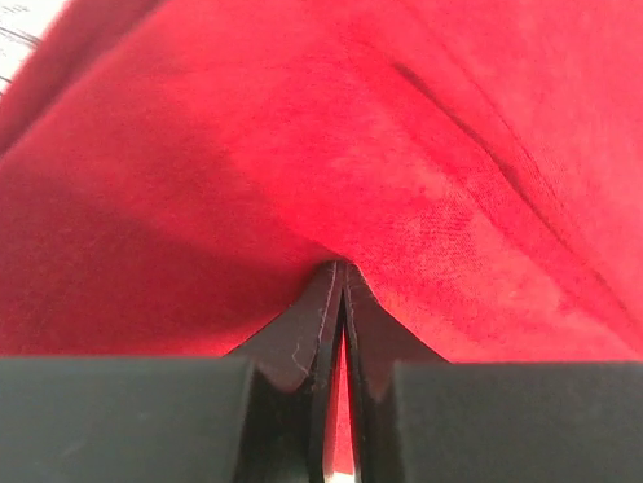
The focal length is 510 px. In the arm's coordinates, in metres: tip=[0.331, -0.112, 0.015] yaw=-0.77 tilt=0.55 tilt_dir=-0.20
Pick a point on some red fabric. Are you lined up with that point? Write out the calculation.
Red fabric: at (489, 101)
Spot straight below the gripper: (338, 274)
Offset right in the picture ≈ 0.041 m
Offset up in the picture ≈ 0.048 m
Picture right, in the arm's axes = (cos(yaw), sin(yaw)) = (cos(-0.77), sin(-0.77)) = (0.718, -0.696)
Picture up, in the arm's axes = (-sin(yaw), cos(yaw)) = (0.696, 0.718)
Move = offset right × picture right + offset up × picture up = 0.041 × (0.718, -0.696) + 0.048 × (0.696, 0.718) = (0.063, 0.006) m
Goal = tip + move = (0.331, -0.112) + (0.063, 0.006) = (0.394, -0.106) m
Distance to move = √(0.063² + 0.006²) = 0.063 m
Lined up (within 0.02 m)? 0.063 ≥ 0.02, so no
